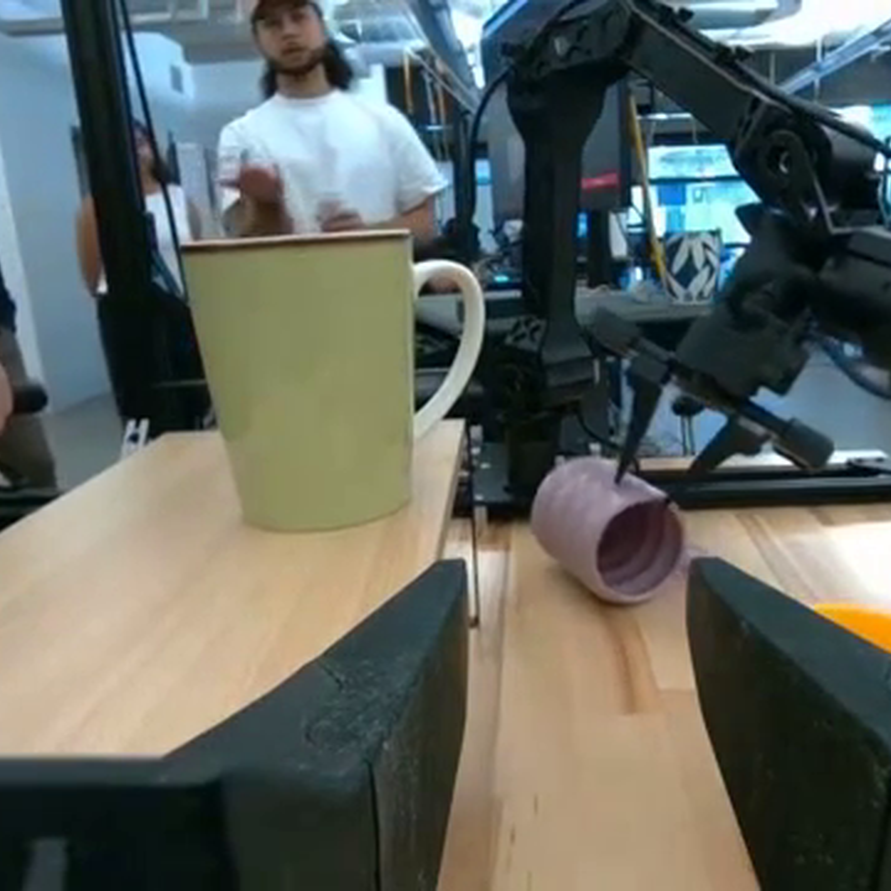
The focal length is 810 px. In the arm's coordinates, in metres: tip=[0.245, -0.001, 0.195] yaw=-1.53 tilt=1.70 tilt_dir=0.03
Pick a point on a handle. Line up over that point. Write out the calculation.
Handle: pixel (471, 345)
Spot straight below the gripper: below the image
Gap right in the image ≈ -0.029 m
Gap up in the image ≈ 0.286 m
Image right, in the arm's axes = (cos(yaw), sin(yaw)) = (cos(-1.53), sin(-1.53)) = (0.041, -0.999)
Image up, in the arm's axes = (-sin(yaw), cos(yaw)) = (0.999, 0.041)
Move = gap right × image right + gap up × image up = -0.029 × (0.041, -0.999) + 0.286 × (0.999, 0.041) = (0.285, 0.041) m
Goal = tip + move = (0.245, -0.001) + (0.285, 0.041) = (0.530, 0.040) m
Length of the move = √(0.285² + 0.041²) = 0.288 m
Lined up before the move (within 0.02 m)? 0.288 ≥ 0.02, so no
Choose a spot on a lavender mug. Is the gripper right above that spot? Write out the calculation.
Lavender mug: pixel (607, 523)
Spot straight below the gripper: below the image
Gap right in the image ≈ 0.052 m
Gap up in the image ≈ 0.417 m
Image right, in the arm's axes = (cos(yaw), sin(yaw)) = (cos(-1.53), sin(-1.53)) = (0.041, -0.999)
Image up, in the arm's axes = (-sin(yaw), cos(yaw)) = (0.999, 0.041)
Move = gap right × image right + gap up × image up = 0.052 × (0.041, -0.999) + 0.417 × (0.999, 0.041) = (0.419, -0.035) m
Goal = tip + move = (0.245, -0.001) + (0.419, -0.035) = (0.664, -0.036) m
Length of the move = √(0.419² + (-0.035)²) = 0.420 m
Lined up (within 0.02 m)? 0.420 ≥ 0.02, so no
